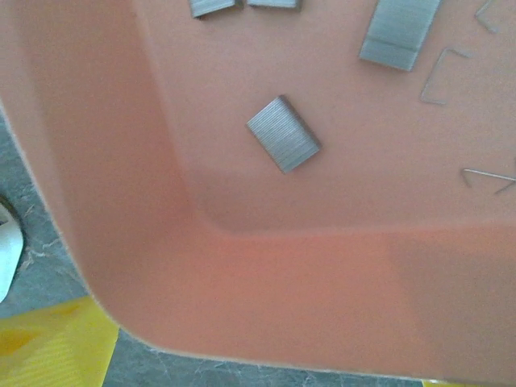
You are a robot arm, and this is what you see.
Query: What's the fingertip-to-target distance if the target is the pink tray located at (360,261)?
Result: Distance is 3.2 centimeters.
